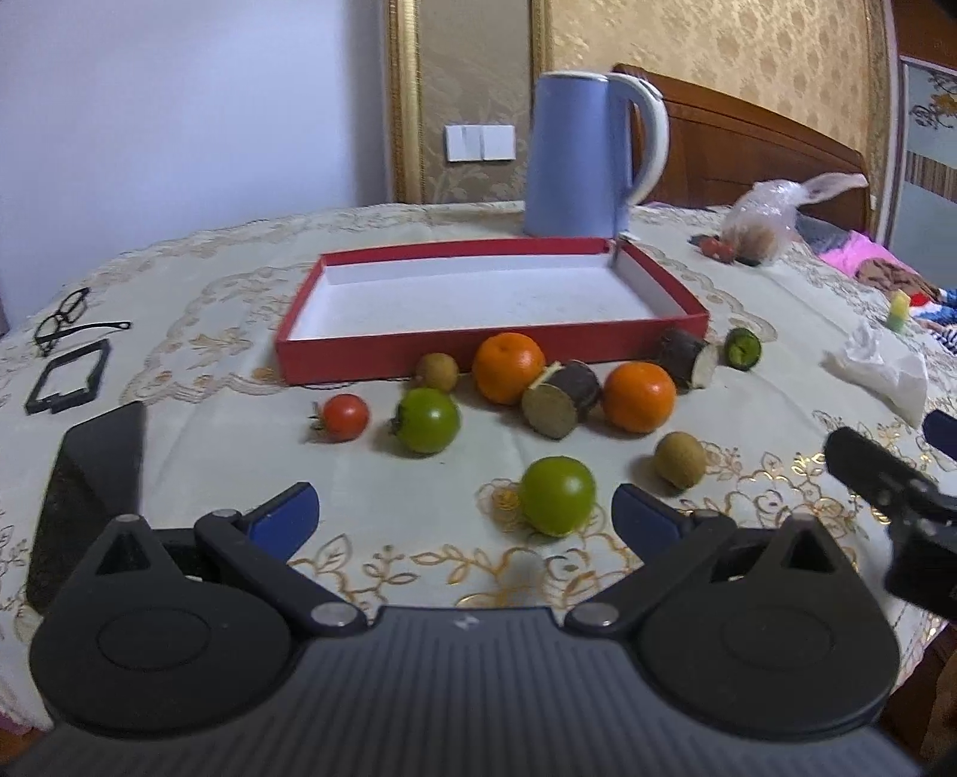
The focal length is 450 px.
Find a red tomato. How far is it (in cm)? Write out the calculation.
Location: (344, 413)
Edges: (342, 393), (348, 440)
Size in the image = sqrt((348 - 342)**2 + (440 - 393)**2) = 47 px
Physical size ~ 2.6 cm
Distance from the camera = focal length * physical size / size in the image = 450 * 2.6 / 47 = 24.9 cm
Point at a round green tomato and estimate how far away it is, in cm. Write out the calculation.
Location: (556, 489)
Edges: (557, 456), (557, 536)
Size in the image = 536 - 456 = 80 px
Physical size ~ 3.4 cm
Distance from the camera = focal length * physical size / size in the image = 450 * 3.4 / 80 = 19.1 cm
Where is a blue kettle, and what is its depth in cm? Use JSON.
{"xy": [579, 187], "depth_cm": 50.4}
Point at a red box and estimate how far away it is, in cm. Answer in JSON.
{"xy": [366, 311], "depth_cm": 38.0}
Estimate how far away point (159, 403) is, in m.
0.272
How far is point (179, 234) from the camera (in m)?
0.903
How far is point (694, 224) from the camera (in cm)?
68.8
